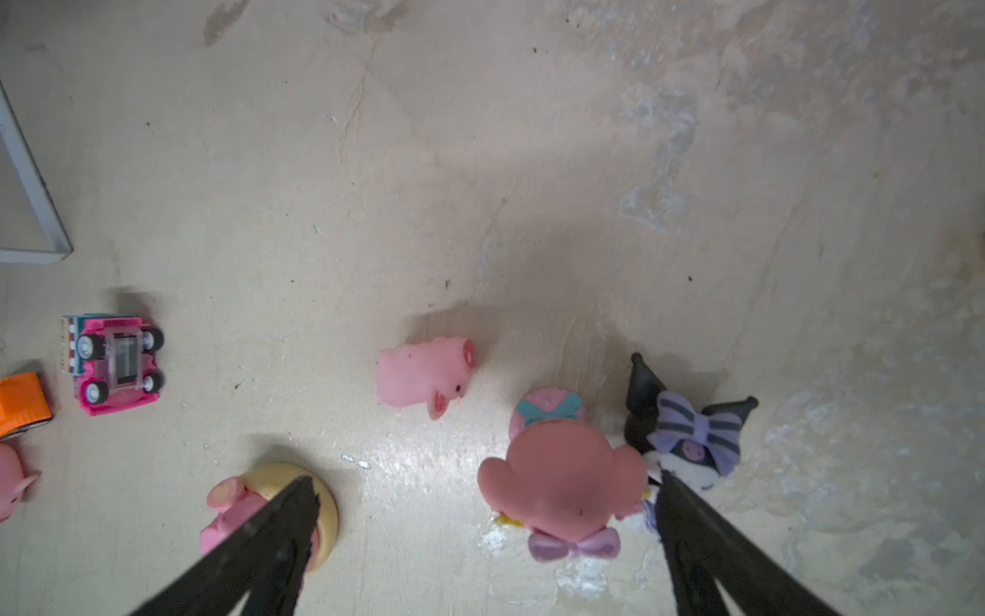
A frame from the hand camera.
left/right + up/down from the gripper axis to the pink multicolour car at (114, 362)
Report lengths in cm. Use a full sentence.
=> In gripper coordinates, pointing the fingers straight at the pink multicolour car at (114, 362) calls for a shift of 19.7 centimeters left and 2.2 centimeters down.
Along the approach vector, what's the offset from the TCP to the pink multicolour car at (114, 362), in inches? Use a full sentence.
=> In the pointing direction, the distance still to close between the jaws and the pink multicolour car at (114, 362) is 3.6 inches.
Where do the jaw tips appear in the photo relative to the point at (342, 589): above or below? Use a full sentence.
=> In the photo, the jaw tips are above the point at (342, 589).
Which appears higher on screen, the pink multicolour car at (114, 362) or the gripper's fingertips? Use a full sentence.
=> In the image, the pink multicolour car at (114, 362) appears higher than the gripper's fingertips.
